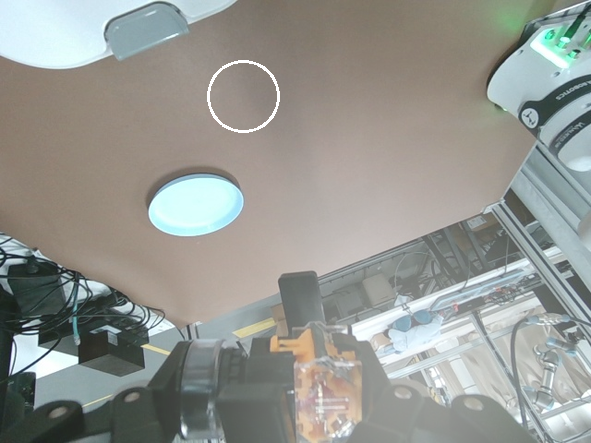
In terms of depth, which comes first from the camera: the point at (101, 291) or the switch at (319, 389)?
The switch at (319, 389).
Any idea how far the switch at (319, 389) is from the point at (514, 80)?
72.9cm.
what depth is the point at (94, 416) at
10.8cm.
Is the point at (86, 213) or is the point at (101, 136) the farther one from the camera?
The point at (86, 213).
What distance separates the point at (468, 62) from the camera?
64.6cm.
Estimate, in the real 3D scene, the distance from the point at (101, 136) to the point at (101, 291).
50.4cm.
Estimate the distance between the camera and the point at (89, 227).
68.2cm.
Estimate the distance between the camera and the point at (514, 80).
65.0cm.
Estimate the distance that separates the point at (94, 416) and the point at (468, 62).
74.4cm.
